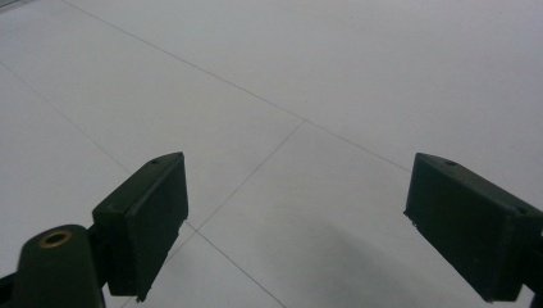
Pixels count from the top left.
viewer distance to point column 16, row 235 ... 0.136 m
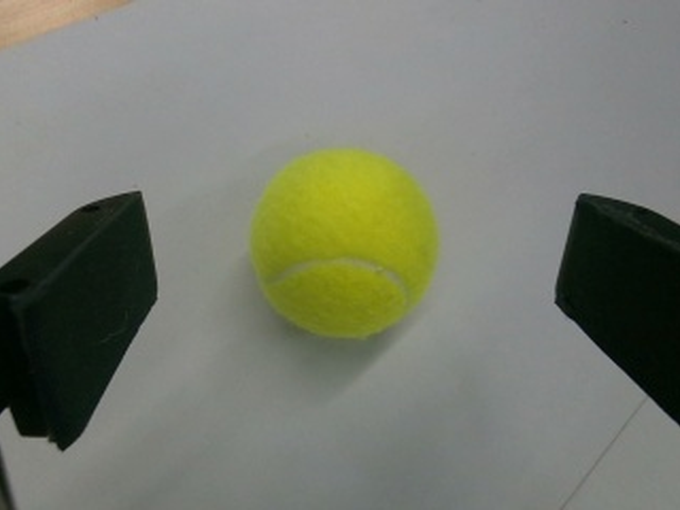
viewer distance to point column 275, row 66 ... 0.230 m
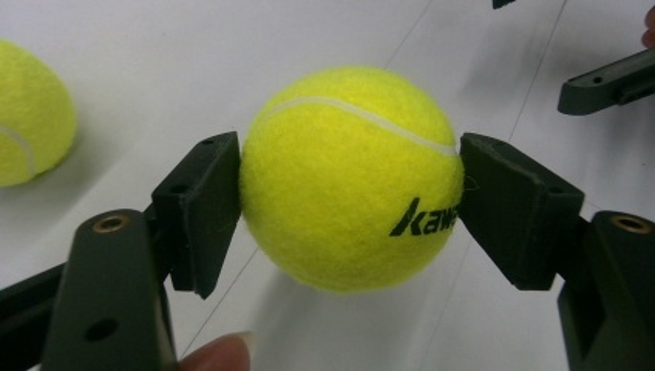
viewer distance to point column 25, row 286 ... 0.062 m
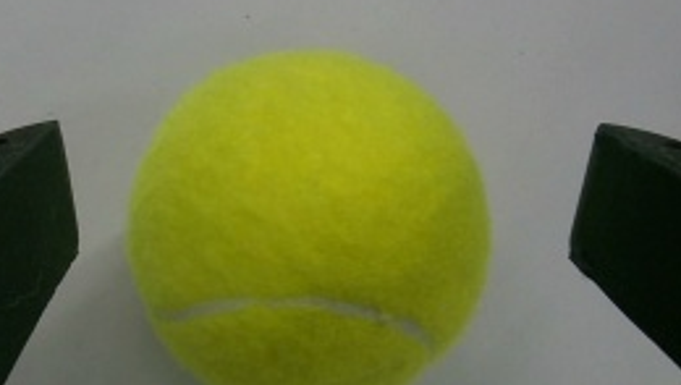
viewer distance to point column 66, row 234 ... 0.086 m
